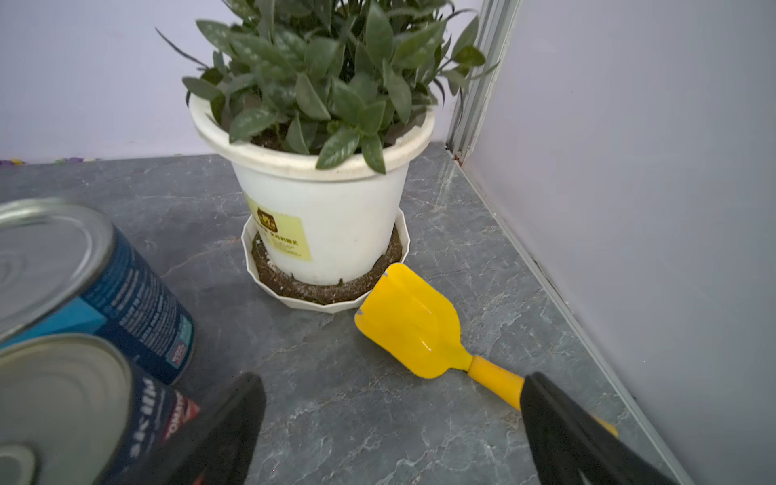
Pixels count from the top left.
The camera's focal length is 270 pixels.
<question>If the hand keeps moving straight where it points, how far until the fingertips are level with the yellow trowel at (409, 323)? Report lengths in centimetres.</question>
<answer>11.6 cm along the approach axis.</answer>
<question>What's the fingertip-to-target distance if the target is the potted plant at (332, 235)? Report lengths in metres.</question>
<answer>The potted plant at (332, 235) is 0.128 m away.</answer>
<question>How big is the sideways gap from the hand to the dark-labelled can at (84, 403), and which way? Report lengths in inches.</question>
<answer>Close to 4.5 in left.</answer>
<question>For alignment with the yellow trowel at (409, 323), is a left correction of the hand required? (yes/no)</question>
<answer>no</answer>
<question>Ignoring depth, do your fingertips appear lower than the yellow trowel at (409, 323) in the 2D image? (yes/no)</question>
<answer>Yes.</answer>
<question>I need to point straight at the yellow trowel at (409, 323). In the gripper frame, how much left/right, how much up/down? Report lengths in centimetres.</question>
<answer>It's 1.6 cm right and 8.0 cm down in the gripper's frame.</answer>
